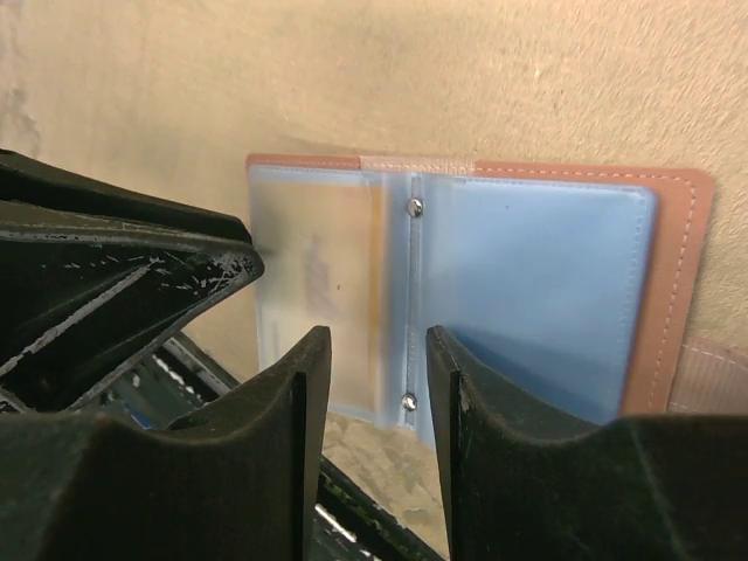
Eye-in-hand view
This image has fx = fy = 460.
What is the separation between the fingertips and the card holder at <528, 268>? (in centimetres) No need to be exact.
5 cm
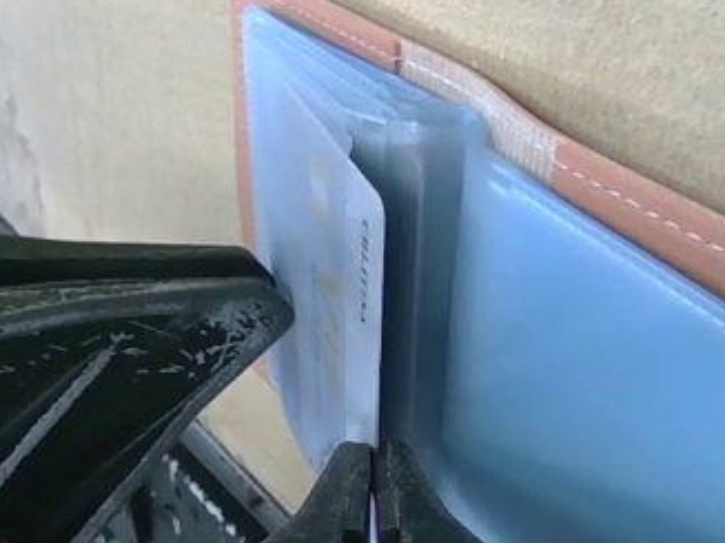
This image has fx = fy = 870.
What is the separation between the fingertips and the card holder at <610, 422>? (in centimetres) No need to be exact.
5 cm
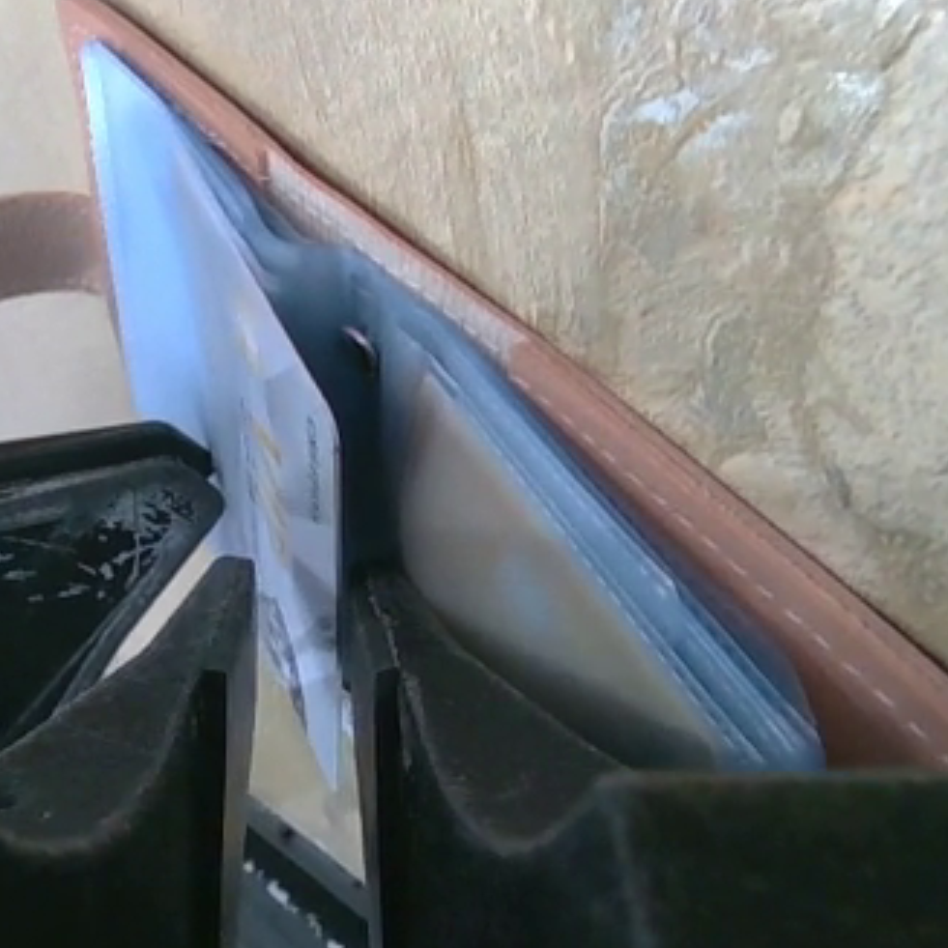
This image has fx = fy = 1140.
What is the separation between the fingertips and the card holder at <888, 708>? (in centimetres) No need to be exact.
8 cm
